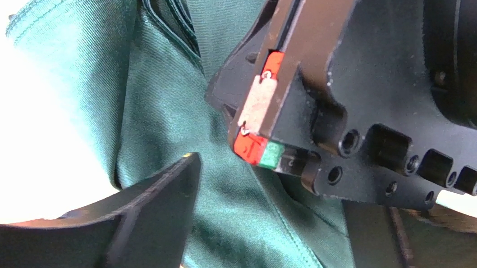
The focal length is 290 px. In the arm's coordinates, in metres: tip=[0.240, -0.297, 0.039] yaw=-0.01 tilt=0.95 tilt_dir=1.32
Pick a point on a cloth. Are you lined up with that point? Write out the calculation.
Cloth: pixel (130, 31)
Spot straight below the gripper: (255, 159)
Gap right in the image: about -0.069 m
Gap up in the image: about 0.066 m
Image right, in the arm's axes = (cos(yaw), sin(yaw)) = (cos(-0.01), sin(-0.01)) = (1.000, -0.010)
Image up, in the arm's axes = (-sin(yaw), cos(yaw)) = (0.010, 1.000)
Move = gap right * image right + gap up * image up = -0.069 * (1.000, -0.010) + 0.066 * (0.010, 1.000) = (-0.068, 0.067) m
New position = tip + move = (0.240, -0.297) + (-0.068, 0.067) = (0.172, -0.230) m
Distance to move = sqrt((-0.068)^2 + 0.067^2) = 0.095 m
Lined up (within 0.02 m)? 0.095 >= 0.02, so no
